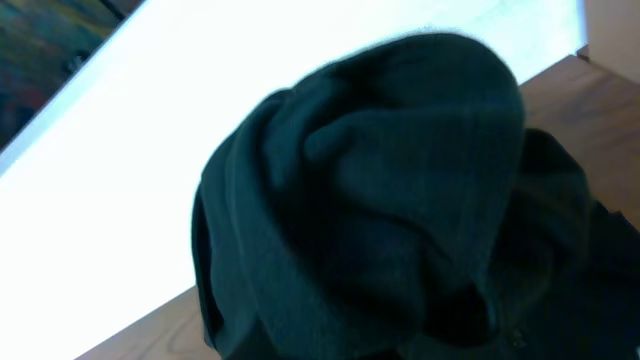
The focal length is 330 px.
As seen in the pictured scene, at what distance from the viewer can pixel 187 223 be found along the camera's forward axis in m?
0.538

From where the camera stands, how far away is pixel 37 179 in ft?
1.465

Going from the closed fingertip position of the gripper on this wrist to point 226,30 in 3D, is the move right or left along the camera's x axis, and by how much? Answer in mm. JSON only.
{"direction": "left", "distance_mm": 101}

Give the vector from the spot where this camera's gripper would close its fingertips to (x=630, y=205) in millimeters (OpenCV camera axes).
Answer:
(294, -9, 207)

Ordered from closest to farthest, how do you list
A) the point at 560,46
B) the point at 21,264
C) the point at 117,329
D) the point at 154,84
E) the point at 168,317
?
the point at 154,84 → the point at 560,46 → the point at 21,264 → the point at 168,317 → the point at 117,329

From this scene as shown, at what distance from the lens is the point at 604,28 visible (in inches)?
14.52

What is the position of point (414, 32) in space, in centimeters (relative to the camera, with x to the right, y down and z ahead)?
(11.8, -17.7, 39.2)

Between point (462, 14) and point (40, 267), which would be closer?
point (462, 14)

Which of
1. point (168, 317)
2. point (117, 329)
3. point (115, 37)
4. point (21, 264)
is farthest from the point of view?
point (117, 329)

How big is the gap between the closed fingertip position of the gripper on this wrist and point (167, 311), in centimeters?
68.6

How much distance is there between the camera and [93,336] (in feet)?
2.361

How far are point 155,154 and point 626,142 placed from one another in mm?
558

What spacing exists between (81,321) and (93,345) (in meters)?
0.112

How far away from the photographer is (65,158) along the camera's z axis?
0.432 m

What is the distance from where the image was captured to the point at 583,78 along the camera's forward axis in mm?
407

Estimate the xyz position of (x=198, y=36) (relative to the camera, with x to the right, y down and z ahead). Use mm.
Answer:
(-133, -159, 361)

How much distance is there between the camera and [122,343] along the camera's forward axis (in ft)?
2.280

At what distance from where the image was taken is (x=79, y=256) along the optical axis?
1.814 feet

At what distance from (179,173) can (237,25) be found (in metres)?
0.228

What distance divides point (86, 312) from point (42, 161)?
389mm

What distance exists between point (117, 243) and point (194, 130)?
0.889 feet

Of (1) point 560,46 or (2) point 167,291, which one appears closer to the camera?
(1) point 560,46

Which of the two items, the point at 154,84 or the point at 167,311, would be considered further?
the point at 167,311

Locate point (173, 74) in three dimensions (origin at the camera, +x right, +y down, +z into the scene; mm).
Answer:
(-170, -123, 383)

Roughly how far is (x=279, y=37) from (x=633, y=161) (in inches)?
15.44

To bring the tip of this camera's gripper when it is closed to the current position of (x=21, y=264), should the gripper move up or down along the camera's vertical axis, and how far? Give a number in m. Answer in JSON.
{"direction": "down", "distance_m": 0.112}

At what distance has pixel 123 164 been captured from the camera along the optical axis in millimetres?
450
